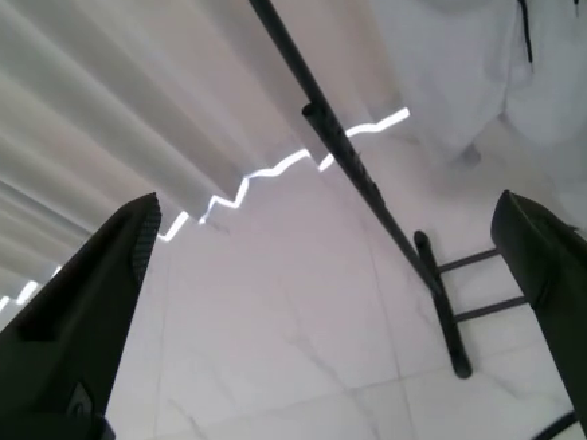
[request] How far away does the spot at (x=360, y=373) sit from the point where this was shot, in centimetres?
[reply] ~115 centimetres
[request] Can you tell if the spot at (x=312, y=42) is more than 290 centimetres away from the camera? Answer yes or no.
[reply] no
[request] Is the spot at (x=237, y=209) nearer the camera than the spot at (x=49, y=145) is? Answer yes or no.
[reply] no
